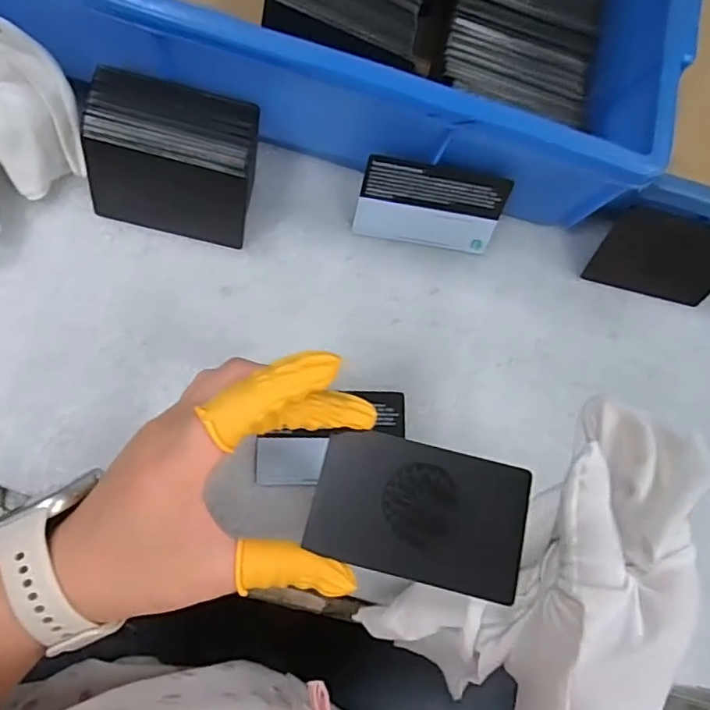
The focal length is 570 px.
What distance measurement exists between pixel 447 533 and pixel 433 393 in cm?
12.6

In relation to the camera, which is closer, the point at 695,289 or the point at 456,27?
the point at 456,27

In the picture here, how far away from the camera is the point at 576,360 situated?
0.358 metres

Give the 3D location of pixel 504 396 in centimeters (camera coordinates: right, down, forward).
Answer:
(9.2, 2.6, 34.9)

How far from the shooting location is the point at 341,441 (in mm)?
238

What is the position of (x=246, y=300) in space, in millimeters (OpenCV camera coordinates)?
(-64, -32, 335)

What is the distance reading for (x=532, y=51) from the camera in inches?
12.64

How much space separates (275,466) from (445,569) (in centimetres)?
12.8

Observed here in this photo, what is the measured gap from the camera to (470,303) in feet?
1.170

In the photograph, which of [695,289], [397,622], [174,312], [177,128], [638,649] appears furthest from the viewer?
[695,289]

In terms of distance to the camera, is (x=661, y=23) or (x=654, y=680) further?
(x=661, y=23)

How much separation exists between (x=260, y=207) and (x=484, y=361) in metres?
0.167

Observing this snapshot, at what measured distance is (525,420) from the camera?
34.5 centimetres

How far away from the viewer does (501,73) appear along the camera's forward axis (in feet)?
1.035

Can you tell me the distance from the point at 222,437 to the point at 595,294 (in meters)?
0.272

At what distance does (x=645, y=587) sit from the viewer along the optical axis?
20.8cm

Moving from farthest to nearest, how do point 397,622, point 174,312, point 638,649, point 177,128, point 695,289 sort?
1. point 695,289
2. point 174,312
3. point 177,128
4. point 397,622
5. point 638,649

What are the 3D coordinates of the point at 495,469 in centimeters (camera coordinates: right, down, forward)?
(5.8, 4.7, 23.5)

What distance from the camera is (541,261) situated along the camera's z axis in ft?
1.205

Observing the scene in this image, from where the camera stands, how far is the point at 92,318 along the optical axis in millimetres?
317

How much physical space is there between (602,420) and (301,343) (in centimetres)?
17.2

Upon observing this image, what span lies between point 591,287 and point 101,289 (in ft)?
0.988
